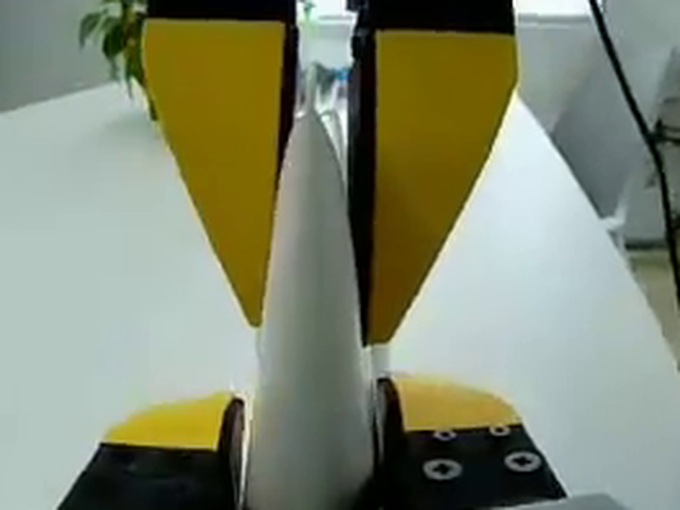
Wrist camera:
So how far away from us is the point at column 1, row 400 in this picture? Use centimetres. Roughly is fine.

26 centimetres

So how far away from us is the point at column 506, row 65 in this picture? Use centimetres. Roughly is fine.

7 centimetres

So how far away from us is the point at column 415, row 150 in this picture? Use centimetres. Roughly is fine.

7 centimetres

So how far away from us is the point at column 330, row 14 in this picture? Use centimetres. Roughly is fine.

226 centimetres

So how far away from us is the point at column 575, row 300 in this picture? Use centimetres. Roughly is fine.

38 centimetres

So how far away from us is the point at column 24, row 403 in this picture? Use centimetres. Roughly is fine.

27 centimetres

